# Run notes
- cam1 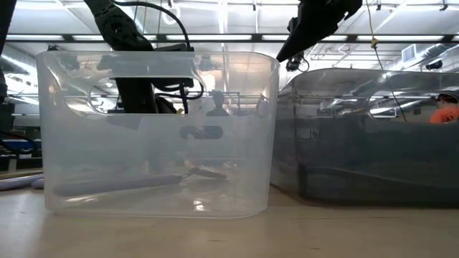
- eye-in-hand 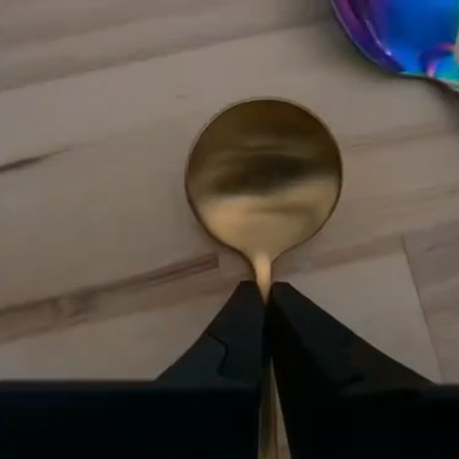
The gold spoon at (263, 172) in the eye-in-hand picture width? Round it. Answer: 0.04 m
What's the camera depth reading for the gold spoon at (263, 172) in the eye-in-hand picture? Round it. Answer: 0.11 m
